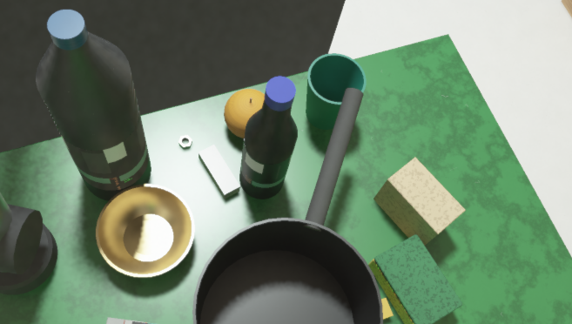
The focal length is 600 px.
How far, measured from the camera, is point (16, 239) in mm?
602

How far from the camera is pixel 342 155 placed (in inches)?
27.02

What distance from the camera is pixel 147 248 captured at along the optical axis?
2.426 feet

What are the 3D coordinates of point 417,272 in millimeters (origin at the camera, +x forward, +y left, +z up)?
(736, -162, -136)

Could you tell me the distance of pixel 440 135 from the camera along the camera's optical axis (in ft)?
2.83

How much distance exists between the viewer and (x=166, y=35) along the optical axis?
1168mm

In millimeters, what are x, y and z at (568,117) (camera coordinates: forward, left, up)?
(1784, -837, 132)

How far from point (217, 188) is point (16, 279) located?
263mm

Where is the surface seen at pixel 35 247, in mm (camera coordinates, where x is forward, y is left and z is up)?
(659, 279, -96)

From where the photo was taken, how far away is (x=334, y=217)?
791 millimetres

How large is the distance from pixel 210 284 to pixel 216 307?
3.1cm

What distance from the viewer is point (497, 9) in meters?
1.92

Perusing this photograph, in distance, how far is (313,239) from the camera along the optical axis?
70.0 centimetres

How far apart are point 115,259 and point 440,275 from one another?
0.40 metres

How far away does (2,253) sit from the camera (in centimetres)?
60.1
